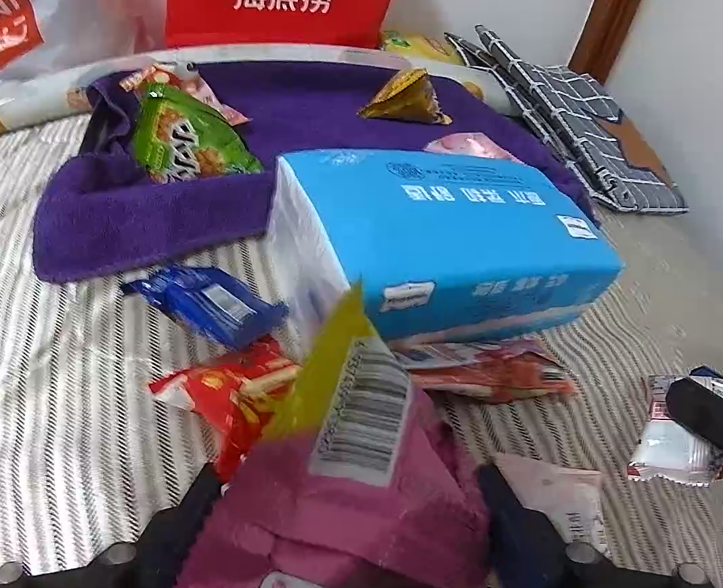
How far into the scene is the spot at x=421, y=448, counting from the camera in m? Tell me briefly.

I'd estimate 0.085 m.

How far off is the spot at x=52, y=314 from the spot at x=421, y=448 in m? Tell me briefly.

It comes to 0.172 m.

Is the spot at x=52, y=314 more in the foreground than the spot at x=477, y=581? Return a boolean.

false

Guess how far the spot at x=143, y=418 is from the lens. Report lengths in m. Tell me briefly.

Estimated at 0.133 m.

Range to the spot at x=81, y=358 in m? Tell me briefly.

Close to 0.143 m.

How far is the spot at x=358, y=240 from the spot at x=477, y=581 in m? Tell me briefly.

Somewhere around 0.105 m.

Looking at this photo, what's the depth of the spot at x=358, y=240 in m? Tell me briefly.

About 0.134 m.

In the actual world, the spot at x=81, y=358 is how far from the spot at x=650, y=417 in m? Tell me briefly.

~0.246 m

